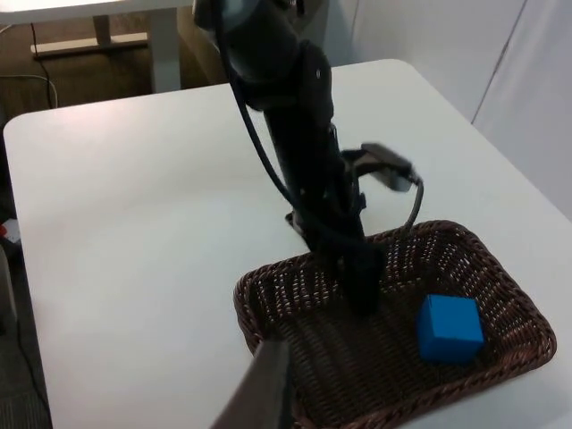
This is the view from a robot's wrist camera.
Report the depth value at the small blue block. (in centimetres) 54.3cm
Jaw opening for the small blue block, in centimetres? 6.4cm
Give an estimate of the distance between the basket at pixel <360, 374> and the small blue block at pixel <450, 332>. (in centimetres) 10.0cm
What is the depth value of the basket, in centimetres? 56.4cm
